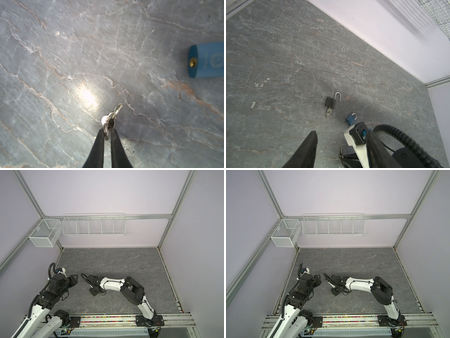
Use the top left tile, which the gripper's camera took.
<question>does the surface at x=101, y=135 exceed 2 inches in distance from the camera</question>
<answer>Yes</answer>
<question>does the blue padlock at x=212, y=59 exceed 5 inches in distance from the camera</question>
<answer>No</answer>
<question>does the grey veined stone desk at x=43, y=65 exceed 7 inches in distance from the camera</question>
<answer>No</answer>
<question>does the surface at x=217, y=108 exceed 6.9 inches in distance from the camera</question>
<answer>No</answer>
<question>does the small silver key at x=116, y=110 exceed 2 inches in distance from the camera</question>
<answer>Yes</answer>
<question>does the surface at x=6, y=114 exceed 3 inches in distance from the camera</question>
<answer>Yes</answer>
